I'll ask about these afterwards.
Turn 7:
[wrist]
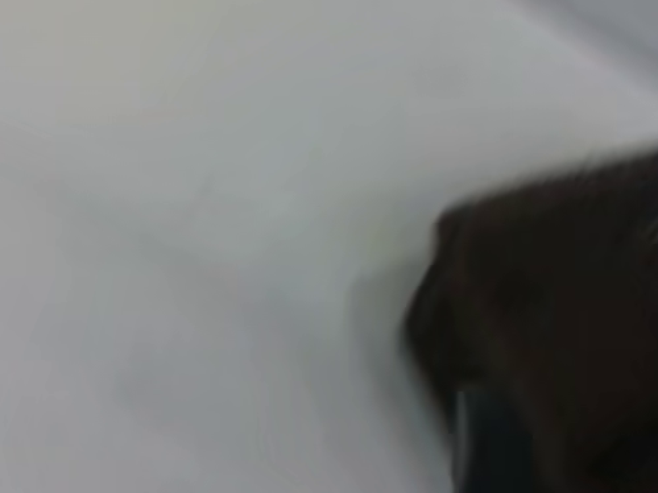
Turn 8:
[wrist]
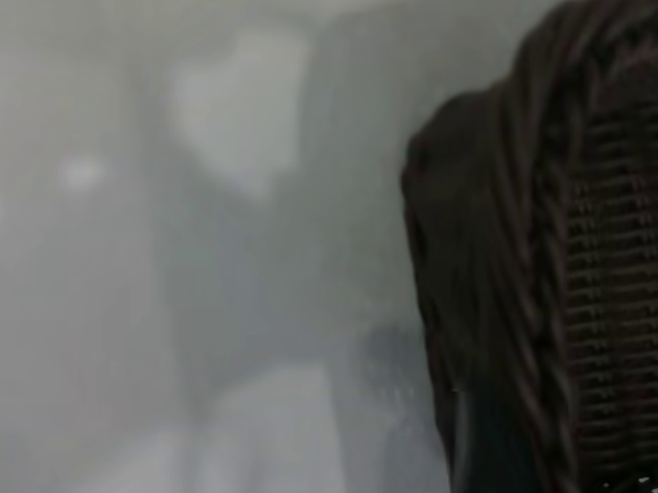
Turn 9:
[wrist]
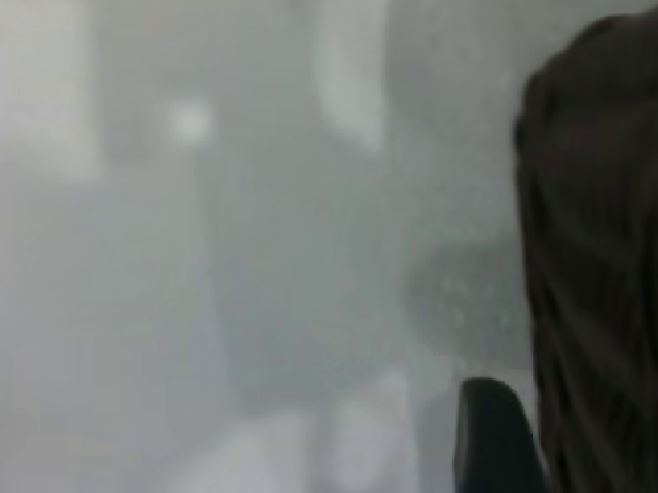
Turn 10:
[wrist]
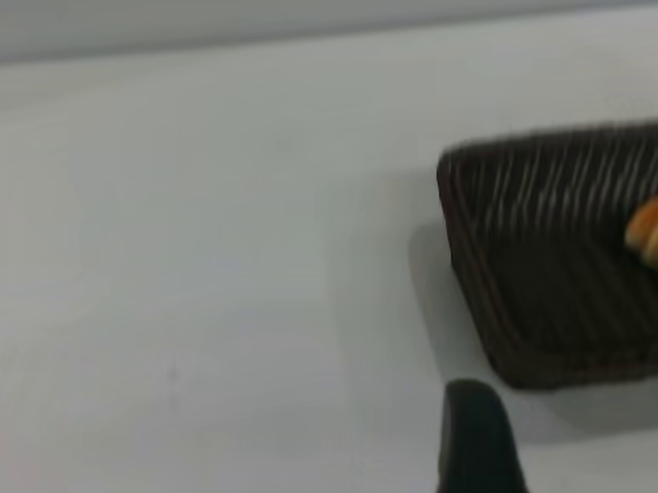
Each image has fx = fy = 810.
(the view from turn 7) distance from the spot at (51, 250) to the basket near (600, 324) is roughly 14.6 in
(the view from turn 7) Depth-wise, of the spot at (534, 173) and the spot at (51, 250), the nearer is the spot at (51, 250).
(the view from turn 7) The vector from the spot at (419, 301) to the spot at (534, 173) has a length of 8.2 in.
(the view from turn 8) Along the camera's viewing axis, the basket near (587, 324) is 10.9 in out.
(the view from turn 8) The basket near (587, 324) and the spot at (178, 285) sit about 5.5 in from each other.
